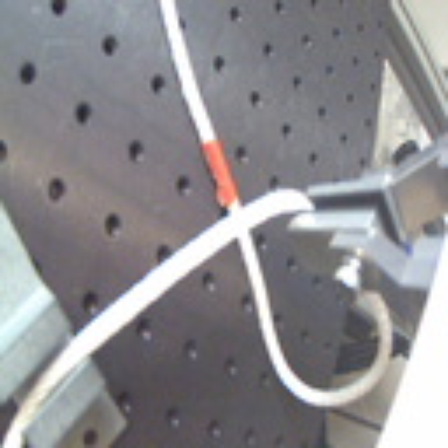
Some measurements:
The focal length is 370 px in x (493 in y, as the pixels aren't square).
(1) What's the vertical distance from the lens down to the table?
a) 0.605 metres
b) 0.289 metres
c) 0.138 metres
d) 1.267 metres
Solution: c) 0.138 metres
